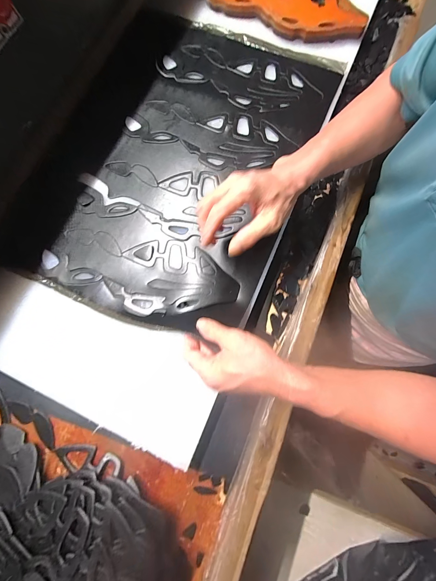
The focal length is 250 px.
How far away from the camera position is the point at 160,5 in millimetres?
539

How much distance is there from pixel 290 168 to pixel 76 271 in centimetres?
35.0

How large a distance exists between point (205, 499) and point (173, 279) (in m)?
0.301

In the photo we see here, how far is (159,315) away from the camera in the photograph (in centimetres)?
37.3

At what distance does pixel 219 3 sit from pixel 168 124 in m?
0.290

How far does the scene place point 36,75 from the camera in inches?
14.88

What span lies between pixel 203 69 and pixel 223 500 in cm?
69.9

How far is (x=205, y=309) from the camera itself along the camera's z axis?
14.49 inches

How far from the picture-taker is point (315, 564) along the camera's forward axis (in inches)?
19.65

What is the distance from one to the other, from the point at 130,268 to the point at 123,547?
335 millimetres

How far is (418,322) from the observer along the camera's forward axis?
0.280 metres

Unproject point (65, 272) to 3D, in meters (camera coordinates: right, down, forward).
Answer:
(-0.232, -0.033, 0.406)

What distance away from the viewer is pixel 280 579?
1.689ft

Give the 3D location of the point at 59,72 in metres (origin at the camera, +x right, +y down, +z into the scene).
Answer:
(-0.251, -0.350, 0.389)

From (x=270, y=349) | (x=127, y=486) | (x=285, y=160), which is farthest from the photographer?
(x=127, y=486)

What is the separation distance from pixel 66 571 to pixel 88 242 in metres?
0.402

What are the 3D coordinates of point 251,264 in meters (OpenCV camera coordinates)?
(0.054, -0.045, 0.383)

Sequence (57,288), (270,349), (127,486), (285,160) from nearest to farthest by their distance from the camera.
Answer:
(270,349), (285,160), (127,486), (57,288)

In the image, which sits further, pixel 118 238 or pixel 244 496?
pixel 118 238

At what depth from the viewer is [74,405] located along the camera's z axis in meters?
0.375

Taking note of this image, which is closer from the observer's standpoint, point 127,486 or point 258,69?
point 127,486

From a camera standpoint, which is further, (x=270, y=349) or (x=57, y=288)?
(x=57, y=288)

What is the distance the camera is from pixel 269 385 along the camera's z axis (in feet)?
0.891
